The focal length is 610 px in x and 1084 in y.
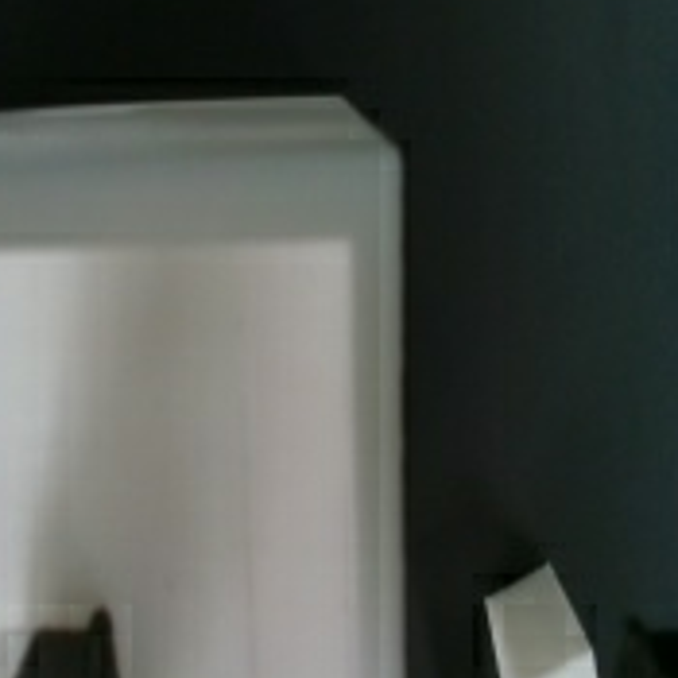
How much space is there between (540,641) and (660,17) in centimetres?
10.2

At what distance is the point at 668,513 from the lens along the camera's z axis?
0.19 meters

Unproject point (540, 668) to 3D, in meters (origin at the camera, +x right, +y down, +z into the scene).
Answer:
(0.053, 0.049, 0.163)

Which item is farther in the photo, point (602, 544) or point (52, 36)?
point (602, 544)

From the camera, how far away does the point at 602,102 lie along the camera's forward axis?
0.17 meters

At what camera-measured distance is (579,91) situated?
173mm

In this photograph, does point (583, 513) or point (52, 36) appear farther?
point (583, 513)

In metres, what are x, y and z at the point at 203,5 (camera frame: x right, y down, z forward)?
(-0.037, -0.051, 0.165)

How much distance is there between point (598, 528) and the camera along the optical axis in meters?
0.19

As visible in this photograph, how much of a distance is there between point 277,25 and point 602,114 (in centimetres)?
9.2

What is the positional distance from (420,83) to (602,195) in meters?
0.06

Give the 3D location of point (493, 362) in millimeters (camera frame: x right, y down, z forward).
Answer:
(46, 4, 182)

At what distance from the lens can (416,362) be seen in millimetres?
181

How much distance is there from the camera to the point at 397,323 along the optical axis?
0.18 meters

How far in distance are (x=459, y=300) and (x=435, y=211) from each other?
1.6cm

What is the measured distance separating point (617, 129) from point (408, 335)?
6.7 cm

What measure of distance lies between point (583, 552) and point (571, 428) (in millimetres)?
23

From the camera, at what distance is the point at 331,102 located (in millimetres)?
170

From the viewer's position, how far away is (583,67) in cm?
17.3

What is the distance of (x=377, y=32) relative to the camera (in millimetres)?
168
